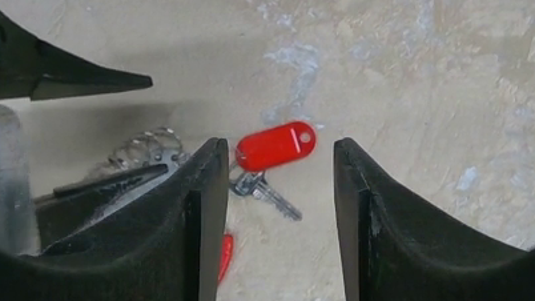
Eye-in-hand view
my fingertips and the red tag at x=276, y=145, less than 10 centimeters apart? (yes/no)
no
